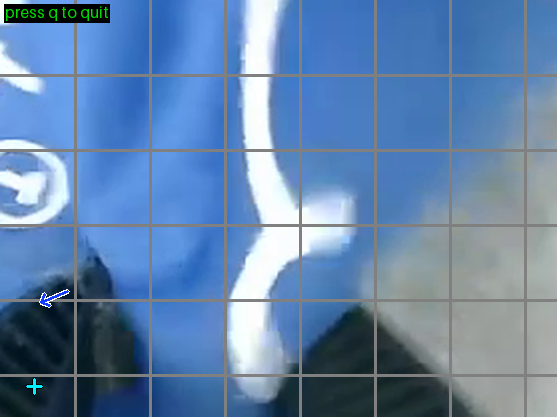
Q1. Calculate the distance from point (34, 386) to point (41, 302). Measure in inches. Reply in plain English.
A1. It's about 0.6 inches.

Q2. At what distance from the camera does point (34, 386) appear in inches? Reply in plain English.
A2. Close to 4.0 inches.

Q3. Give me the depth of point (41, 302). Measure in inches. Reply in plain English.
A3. I'd say 4.5 inches.

